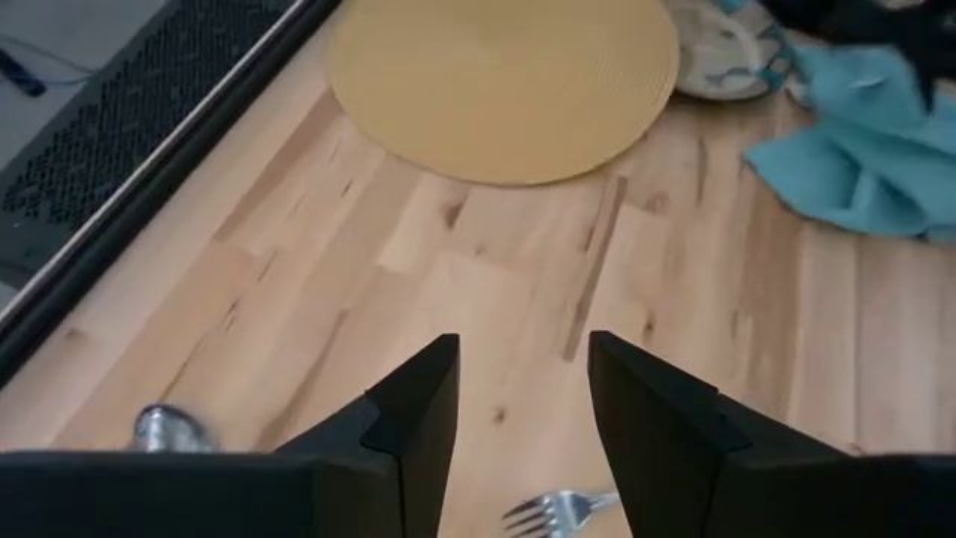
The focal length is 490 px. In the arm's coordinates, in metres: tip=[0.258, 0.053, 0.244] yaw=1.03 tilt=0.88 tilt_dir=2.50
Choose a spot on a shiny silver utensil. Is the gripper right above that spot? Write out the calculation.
Shiny silver utensil: at (168, 431)
Where the gripper would land: (453, 486)
Gap right in the image ~ -0.184 m
Gap up in the image ~ 0.026 m
Image right, in the arm's axes = (cos(yaw), sin(yaw)) = (cos(1.03), sin(1.03)) = (0.515, 0.857)
Image up, in the arm's axes = (-sin(yaw), cos(yaw)) = (-0.857, 0.515)
Move = gap right * image right + gap up * image up = -0.184 * (0.515, 0.857) + 0.026 * (-0.857, 0.515) = (-0.117, -0.144) m
New position = tip + move = (0.258, 0.053) + (-0.117, -0.144) = (0.141, -0.091) m
Distance to move = sqrt((-0.117)**2 + (-0.144)**2) = 0.186 m
Lined up (within 0.02 m)? 0.186 >= 0.02, so no
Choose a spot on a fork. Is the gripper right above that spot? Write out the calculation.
Fork: at (548, 516)
Where the gripper would land: (453, 486)
Gap right in the image ~ 0.064 m
Gap up in the image ~ -0.017 m
Image right, in the arm's axes = (cos(yaw), sin(yaw)) = (cos(1.03), sin(1.03)) = (0.515, 0.857)
Image up, in the arm's axes = (-sin(yaw), cos(yaw)) = (-0.857, 0.515)
Move = gap right * image right + gap up * image up = 0.064 * (0.515, 0.857) + (-0.017) * (-0.857, 0.515) = (0.048, 0.046) m
New position = tip + move = (0.258, 0.053) + (0.048, 0.046) = (0.306, 0.099) m
Distance to move = sqrt(0.048**2 + 0.046**2) = 0.066 m
Lined up (within 0.02 m)? 0.066 >= 0.02, so no
